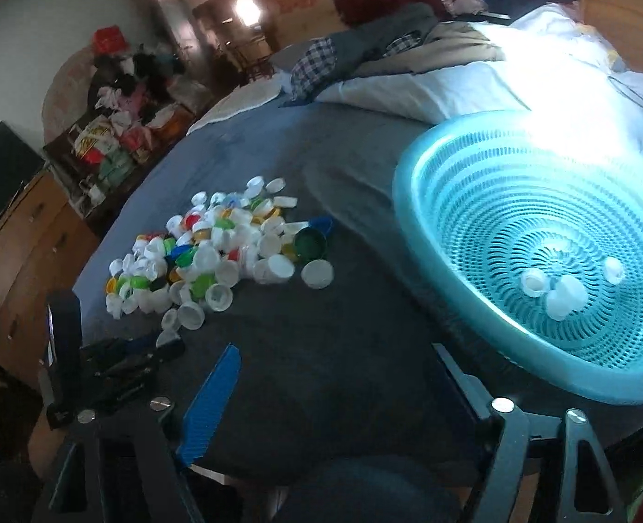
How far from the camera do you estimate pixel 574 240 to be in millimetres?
253

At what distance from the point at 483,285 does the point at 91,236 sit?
1511 millimetres

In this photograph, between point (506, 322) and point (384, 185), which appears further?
point (384, 185)

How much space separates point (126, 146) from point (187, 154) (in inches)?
38.82

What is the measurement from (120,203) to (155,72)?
1.115m

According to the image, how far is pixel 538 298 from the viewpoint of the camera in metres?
0.229

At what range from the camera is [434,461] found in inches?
6.67

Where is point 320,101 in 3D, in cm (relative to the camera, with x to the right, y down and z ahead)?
(-0.7, -48.7, 77.5)

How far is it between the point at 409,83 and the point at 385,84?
71 millimetres

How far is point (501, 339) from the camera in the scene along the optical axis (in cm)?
12.0

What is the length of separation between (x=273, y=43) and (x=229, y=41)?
1925 millimetres

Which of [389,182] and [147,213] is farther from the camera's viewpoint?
[147,213]

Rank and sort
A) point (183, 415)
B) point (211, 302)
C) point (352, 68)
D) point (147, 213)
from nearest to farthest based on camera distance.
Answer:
point (183, 415) → point (211, 302) → point (147, 213) → point (352, 68)

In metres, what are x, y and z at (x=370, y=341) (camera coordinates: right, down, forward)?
(0.045, 0.074, 0.256)

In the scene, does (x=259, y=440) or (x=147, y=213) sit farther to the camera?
(x=147, y=213)

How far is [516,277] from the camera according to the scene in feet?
0.837

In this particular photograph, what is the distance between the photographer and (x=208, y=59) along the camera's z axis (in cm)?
214.8

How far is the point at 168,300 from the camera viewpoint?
343 mm

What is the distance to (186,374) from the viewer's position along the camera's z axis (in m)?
0.276

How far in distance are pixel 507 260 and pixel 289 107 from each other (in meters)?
0.801

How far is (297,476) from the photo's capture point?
188 millimetres

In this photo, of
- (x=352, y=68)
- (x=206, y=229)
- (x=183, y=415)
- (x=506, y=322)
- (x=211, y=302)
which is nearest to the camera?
(x=183, y=415)

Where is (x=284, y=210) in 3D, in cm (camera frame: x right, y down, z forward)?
(-5.5, -7.6, 42.2)
